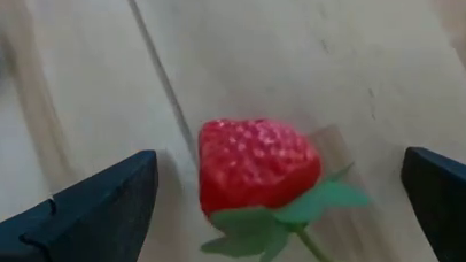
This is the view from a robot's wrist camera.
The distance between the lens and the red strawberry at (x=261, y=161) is 89 mm.
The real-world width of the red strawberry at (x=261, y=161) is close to 29 mm.
